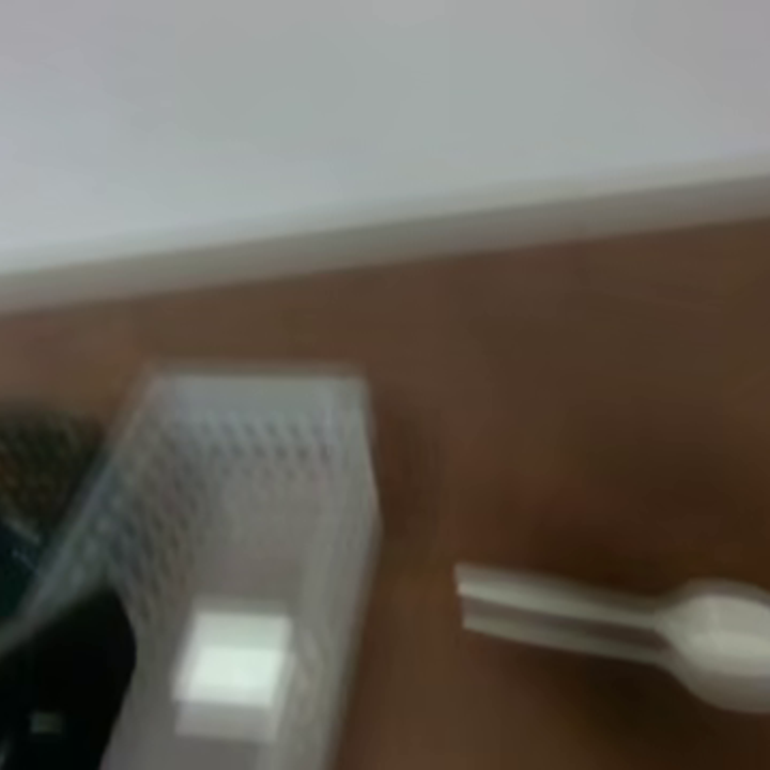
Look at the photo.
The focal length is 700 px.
depth from camera for the white basket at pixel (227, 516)
Round it. Reply in plain English.
Answer:
Its depth is about 41 cm.
For the next grasp on the white basket, shift left or shift right? Reply in plain English.
Answer:
left
